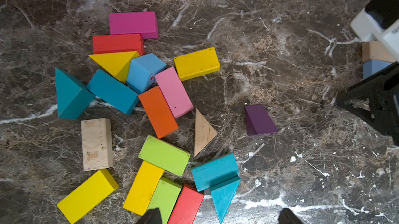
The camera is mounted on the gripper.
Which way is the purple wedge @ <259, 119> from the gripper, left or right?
Right
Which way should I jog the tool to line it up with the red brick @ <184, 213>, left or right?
Left
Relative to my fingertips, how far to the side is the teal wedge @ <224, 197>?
Right 0.8 centimeters
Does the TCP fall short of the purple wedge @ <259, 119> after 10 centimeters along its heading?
Yep
